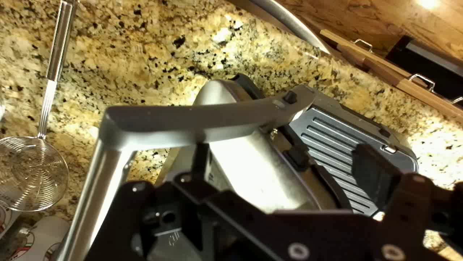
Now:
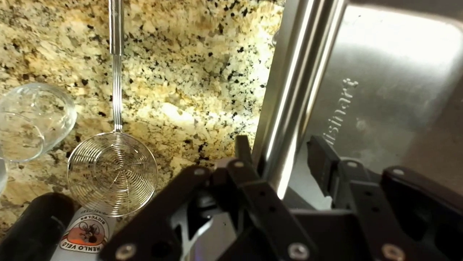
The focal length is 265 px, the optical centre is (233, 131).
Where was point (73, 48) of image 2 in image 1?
[14, 58]
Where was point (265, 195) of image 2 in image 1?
on the gripper
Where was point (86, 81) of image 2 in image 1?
[21, 88]
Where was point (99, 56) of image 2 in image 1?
[38, 72]
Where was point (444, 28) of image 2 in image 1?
hidden
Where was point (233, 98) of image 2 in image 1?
hidden
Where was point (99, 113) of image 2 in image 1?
[28, 116]
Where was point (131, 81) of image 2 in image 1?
[64, 100]
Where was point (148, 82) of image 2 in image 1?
[81, 106]
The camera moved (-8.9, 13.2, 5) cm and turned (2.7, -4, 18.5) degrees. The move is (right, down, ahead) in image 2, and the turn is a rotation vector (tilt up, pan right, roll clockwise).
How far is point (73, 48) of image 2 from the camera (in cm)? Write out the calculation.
Match in image 1: (14, 58)
Lens distortion: small
Without the rotation = (14, 58) rotated by (-2.7, 4, -18.5) degrees = (35, 140)
Shift in y = 140 - 48 = 92 px
Pixels from centre = 140 - 131 = 9 px
Depth = (focal length * move down - pixels from centre * move ahead) / shift = (265 * 13.2 - 9 * 5) / 92 = (3498 - 45) / 92 = 3453 / 92 = 37.5 cm
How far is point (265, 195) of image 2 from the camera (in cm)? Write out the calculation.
Match in image 1: it moves with the camera, so can't triangulate
Depth ~ 9.6 cm
